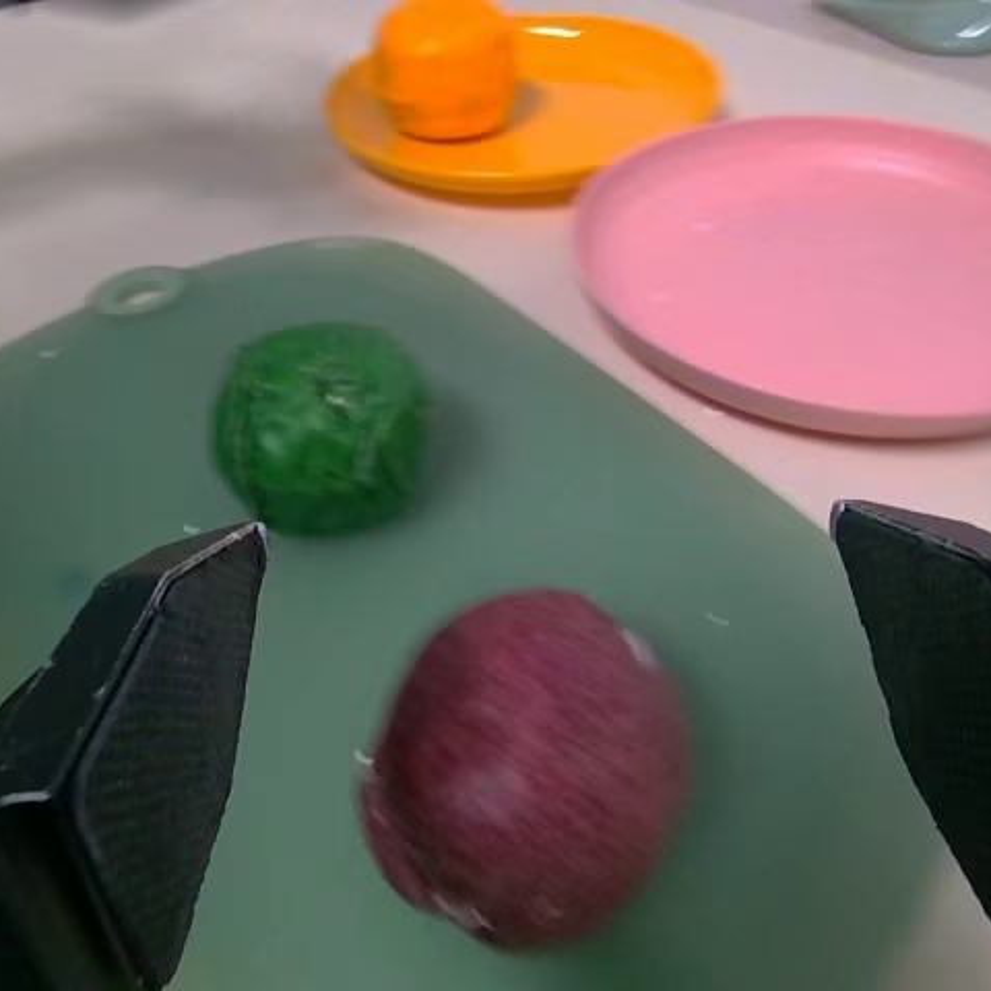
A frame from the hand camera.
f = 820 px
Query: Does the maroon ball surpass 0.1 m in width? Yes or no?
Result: No
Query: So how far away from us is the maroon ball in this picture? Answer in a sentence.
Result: The camera depth at the maroon ball is 0.127 m.
